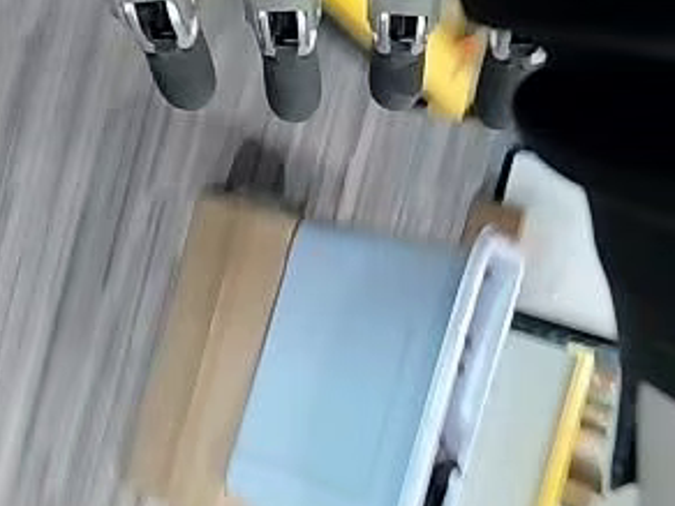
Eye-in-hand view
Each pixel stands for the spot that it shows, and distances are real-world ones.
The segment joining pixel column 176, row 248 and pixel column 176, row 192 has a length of 7.4 centimeters.
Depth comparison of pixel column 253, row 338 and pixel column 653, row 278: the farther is pixel column 253, row 338.
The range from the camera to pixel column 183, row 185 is 84.6 centimeters.
